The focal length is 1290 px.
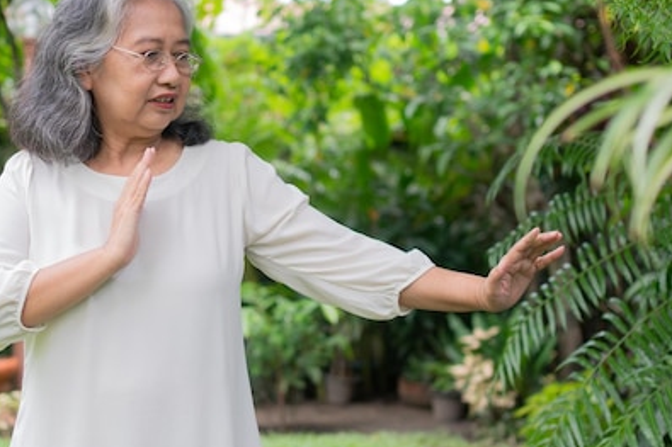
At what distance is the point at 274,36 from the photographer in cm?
800

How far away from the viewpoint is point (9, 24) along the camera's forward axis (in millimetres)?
7090

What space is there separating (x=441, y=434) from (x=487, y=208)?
1580mm

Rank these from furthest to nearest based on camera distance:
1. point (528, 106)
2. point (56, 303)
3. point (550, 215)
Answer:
point (528, 106) → point (550, 215) → point (56, 303)

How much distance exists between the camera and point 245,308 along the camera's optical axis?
7.48 m

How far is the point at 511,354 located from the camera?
3.23 m

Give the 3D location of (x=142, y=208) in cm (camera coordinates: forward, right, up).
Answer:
(202, -31, 2)

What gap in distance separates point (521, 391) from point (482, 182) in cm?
173

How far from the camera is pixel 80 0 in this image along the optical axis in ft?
7.54

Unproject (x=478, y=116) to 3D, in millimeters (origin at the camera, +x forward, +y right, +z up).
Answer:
(7108, 777, 584)

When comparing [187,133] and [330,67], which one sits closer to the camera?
[187,133]

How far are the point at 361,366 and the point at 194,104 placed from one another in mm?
6115

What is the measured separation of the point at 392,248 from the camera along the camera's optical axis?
88.6 inches

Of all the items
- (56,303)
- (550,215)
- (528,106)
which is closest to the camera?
(56,303)

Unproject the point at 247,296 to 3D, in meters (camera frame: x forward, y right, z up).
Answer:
(7.52, -0.52, -0.43)

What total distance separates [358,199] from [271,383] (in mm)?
1403

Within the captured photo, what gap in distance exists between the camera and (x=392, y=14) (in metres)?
6.81

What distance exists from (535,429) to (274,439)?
353cm

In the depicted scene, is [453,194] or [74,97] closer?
[74,97]

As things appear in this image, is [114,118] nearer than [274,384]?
Yes

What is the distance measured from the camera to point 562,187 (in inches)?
214

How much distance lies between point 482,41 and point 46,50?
16.5ft

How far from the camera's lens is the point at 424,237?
8464mm
